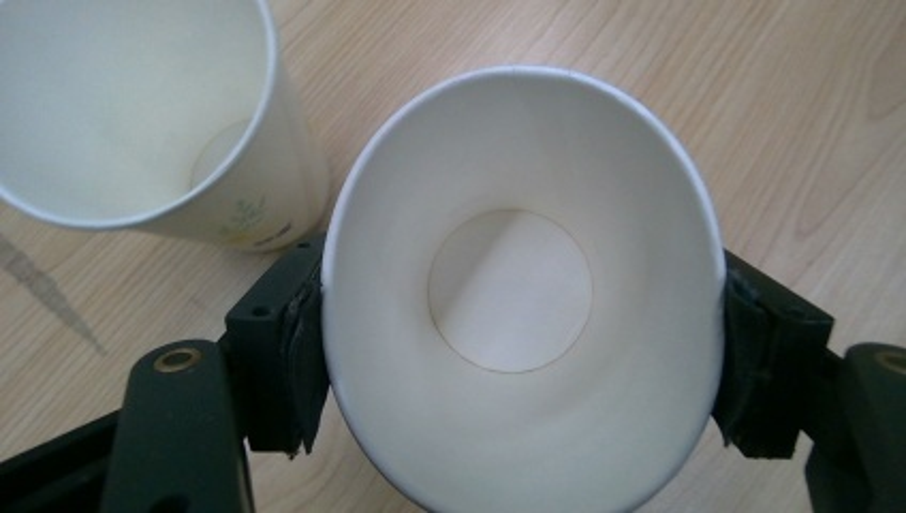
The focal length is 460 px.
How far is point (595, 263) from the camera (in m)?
0.127
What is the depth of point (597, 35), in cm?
18.8
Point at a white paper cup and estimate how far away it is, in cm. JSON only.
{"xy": [524, 300], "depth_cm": 14.1}
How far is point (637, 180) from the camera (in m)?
0.093
